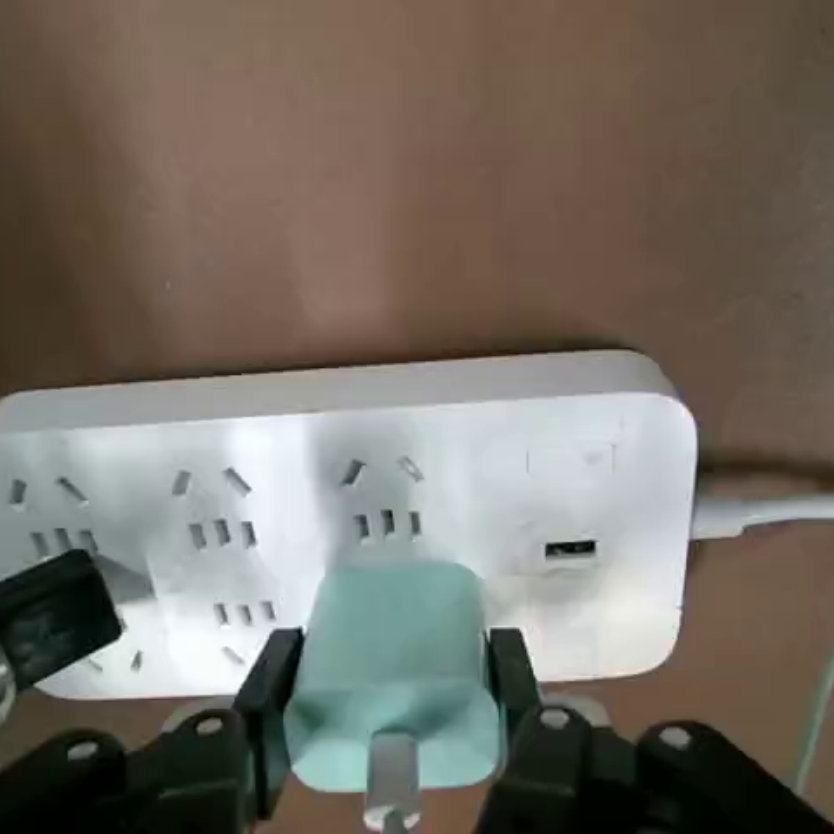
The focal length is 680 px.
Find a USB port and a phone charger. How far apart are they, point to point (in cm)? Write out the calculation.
USB port: at (572, 549), depth ≈ 16.6 cm
Phone charger: at (393, 685), depth ≈ 12.4 cm
Difference in the image plane ≈ 4.5 cm
Depth difference = 16.6 - 12.4 = 4.2 cm
Distance = √(difference in the image plane² + depth difference²) = √(4.5² + 4.2²) = 6.2 cm
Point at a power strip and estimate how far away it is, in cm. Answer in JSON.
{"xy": [610, 459], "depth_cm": 15.5}
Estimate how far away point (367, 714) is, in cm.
12.5
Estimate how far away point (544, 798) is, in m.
0.08
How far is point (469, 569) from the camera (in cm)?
16.5
